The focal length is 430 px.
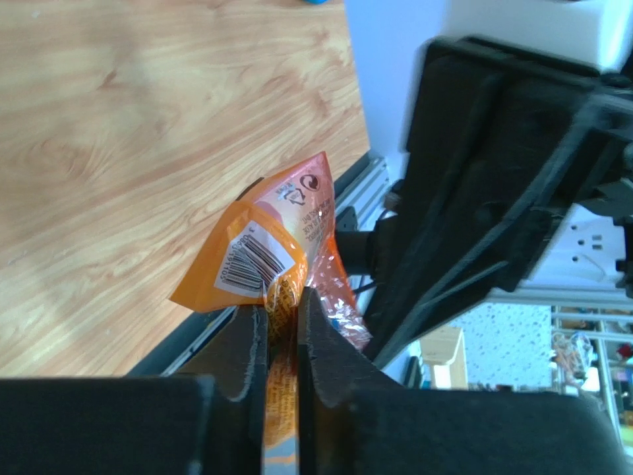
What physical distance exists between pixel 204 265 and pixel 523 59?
0.13m

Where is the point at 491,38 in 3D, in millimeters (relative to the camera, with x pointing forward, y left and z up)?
(153, -61, 69)

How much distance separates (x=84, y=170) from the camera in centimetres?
28.9

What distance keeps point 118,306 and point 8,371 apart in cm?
8.4

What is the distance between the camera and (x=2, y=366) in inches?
9.43

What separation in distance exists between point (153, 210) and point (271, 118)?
21.3cm

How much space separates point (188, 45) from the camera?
38.4 cm

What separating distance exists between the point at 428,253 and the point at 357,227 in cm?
54.4

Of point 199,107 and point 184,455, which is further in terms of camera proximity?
point 199,107

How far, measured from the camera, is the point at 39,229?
0.26 meters

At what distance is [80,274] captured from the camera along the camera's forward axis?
0.937 feet

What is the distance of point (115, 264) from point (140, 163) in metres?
0.08

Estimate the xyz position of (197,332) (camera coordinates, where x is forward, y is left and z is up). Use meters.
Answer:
(0.395, 0.112, -0.090)

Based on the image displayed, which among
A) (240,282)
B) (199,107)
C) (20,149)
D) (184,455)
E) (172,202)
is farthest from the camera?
(199,107)

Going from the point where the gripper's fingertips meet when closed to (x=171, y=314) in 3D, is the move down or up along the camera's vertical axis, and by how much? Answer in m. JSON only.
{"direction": "down", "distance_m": 0.046}

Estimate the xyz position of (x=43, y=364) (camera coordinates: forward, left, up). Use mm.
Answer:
(261, 176, -82)

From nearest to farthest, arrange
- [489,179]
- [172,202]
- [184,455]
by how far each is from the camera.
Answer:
[184,455]
[489,179]
[172,202]

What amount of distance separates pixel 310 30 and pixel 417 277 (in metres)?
0.53

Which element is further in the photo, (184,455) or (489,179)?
(489,179)

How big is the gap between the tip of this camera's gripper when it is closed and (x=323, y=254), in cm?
2.0

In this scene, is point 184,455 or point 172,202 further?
point 172,202

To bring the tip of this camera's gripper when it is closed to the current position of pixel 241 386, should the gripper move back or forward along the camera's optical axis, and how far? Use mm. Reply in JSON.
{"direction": "back", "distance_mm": 83}

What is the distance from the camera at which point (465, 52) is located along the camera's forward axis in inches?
5.84

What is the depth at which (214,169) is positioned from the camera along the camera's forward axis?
1.356ft

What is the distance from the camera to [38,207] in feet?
0.85

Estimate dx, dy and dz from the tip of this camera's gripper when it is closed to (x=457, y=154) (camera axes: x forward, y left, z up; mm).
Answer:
(4, -60, 49)

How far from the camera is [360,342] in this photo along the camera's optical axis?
0.515ft
